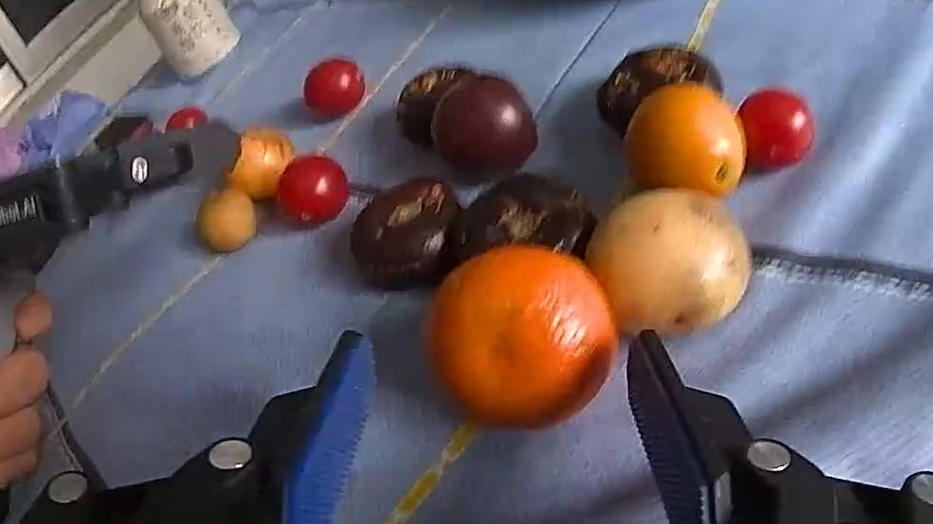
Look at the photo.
Query: Which way should the gripper drift, left or right, to bump into the pale yellow fruit at (670, 262)?
Result: Right
Query: To make the pale yellow fruit at (670, 262) bump the blurred orange mandarin at (521, 337) by a sideways shove, should the shove go rightward or leftward, as the camera sees it?
Result: Leftward
